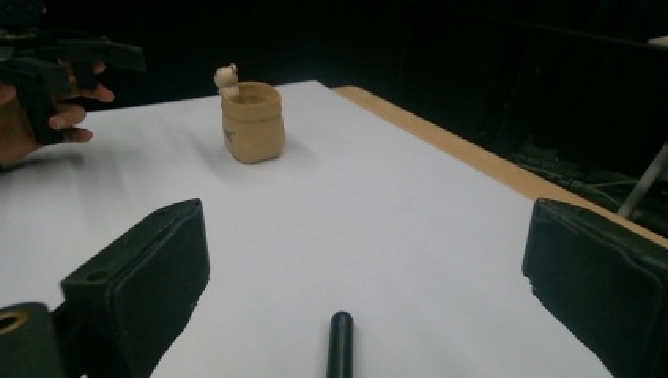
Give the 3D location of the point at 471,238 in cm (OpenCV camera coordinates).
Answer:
(13.5, 4.9, 33.4)

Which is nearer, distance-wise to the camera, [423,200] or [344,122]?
[423,200]

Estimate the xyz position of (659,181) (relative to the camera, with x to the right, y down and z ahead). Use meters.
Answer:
(1.356, -0.029, 1.416)

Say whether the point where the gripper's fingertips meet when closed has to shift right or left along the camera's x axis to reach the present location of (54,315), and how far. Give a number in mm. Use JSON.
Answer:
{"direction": "left", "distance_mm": 54}

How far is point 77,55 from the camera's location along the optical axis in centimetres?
34.2

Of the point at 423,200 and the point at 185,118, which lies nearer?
the point at 423,200

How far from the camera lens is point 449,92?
1.584 meters

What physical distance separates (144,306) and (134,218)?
0.305 metres

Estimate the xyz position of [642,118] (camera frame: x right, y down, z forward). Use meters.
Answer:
(1.384, -0.314, 1.526)

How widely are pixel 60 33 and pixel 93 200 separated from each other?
0.183 metres

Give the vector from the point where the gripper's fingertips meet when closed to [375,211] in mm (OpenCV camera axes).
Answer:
(35, 17, 246)

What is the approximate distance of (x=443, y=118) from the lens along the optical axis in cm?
166.3

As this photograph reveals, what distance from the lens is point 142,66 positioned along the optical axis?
0.367m

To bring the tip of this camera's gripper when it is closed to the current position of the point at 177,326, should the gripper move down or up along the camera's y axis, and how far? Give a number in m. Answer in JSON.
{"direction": "down", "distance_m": 0.024}

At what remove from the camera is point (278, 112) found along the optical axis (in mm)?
400

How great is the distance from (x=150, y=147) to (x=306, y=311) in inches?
12.47

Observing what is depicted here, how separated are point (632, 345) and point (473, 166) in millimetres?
448

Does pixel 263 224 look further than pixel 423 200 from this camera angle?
No

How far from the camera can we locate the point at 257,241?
31.1 centimetres

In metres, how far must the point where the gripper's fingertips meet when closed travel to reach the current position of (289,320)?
0.166

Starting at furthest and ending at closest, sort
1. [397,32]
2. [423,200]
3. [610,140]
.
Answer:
1. [610,140]
2. [397,32]
3. [423,200]

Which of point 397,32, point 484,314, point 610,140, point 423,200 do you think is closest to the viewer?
point 484,314

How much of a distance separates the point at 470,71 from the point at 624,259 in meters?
1.623

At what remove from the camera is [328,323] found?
0.812ft

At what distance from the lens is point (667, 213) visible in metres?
1.459

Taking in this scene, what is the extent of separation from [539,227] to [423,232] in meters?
0.258

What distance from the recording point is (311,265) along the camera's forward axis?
0.961ft
